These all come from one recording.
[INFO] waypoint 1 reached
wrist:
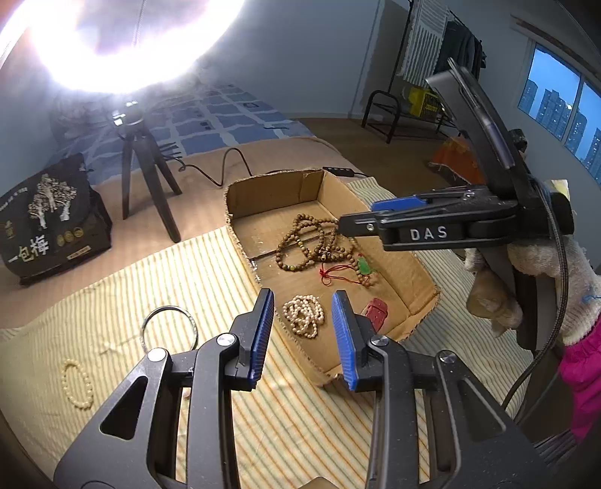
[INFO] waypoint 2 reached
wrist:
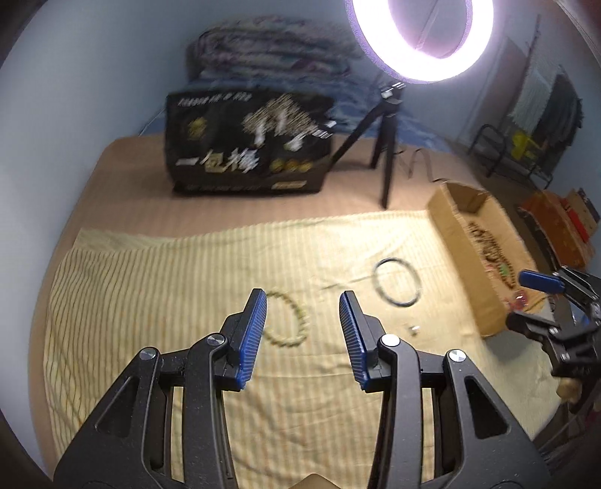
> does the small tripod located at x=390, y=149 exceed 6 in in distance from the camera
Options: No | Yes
Yes
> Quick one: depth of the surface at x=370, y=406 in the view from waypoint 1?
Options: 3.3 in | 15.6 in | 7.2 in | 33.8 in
7.2 in
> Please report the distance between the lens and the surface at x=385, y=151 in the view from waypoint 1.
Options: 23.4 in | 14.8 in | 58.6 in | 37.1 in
58.6 in
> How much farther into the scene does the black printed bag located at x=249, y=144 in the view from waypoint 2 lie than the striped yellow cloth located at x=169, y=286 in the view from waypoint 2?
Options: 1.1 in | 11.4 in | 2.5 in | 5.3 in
2.5 in
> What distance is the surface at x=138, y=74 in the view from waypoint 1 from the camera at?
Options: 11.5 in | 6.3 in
6.3 in
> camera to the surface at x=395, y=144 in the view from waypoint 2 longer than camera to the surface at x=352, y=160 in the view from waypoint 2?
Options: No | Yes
No
